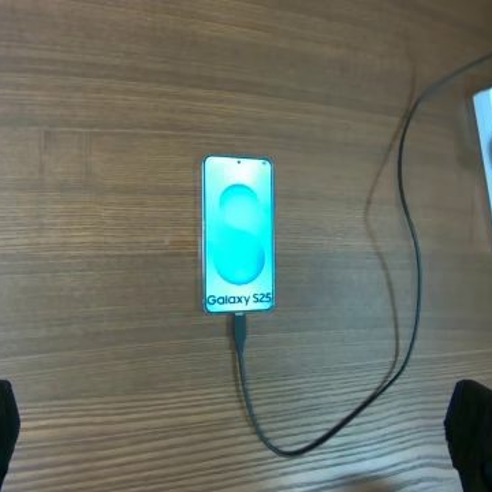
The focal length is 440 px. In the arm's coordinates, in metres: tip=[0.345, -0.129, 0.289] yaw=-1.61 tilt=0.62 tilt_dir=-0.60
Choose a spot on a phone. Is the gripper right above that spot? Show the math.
Phone: pixel (237, 176)
Where the gripper would land: (108, 303)
Offset right in the picture ≈ 0.113 m
Offset up in the picture ≈ 0.118 m
Picture right, in the arm's axes = (cos(yaw), sin(yaw)) = (cos(-1.61), sin(-1.61)) = (-0.039, -0.999)
Picture up, in the arm's axes = (-sin(yaw), cos(yaw)) = (0.999, -0.039)
Move = offset right * picture right + offset up * picture up = 0.113 * (-0.039, -0.999) + 0.118 * (0.999, -0.039) = (0.113, -0.117) m
Target = tip + move = (0.345, -0.129) + (0.113, -0.117) = (0.458, -0.246) m
Length of the move = sqrt(0.113^2 + (-0.117)^2) = 0.163 m
Lined up (within 0.02 m)? 0.163 >= 0.02, so no
